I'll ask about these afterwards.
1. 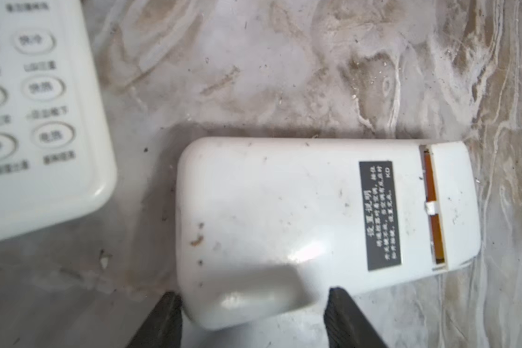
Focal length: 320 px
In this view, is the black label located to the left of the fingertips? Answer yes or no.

No.

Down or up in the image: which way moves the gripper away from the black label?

Down.

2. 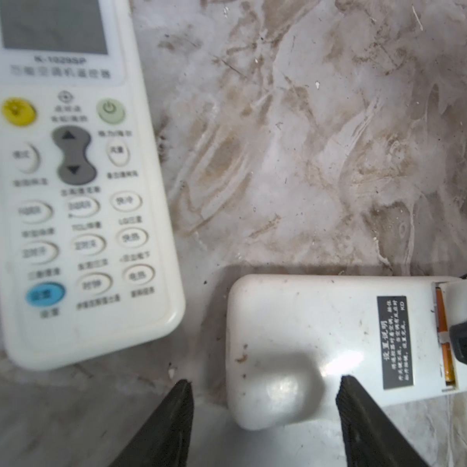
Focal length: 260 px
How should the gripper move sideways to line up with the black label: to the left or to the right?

Right.

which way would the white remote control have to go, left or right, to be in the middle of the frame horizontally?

Right.

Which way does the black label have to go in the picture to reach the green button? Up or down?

Up.

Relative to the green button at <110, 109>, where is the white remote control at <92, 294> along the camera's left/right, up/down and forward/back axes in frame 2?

1 mm to the left; 57 mm down; 9 mm back.

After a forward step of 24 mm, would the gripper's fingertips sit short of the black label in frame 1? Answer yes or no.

Yes.

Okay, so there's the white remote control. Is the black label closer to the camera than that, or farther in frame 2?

Farther.

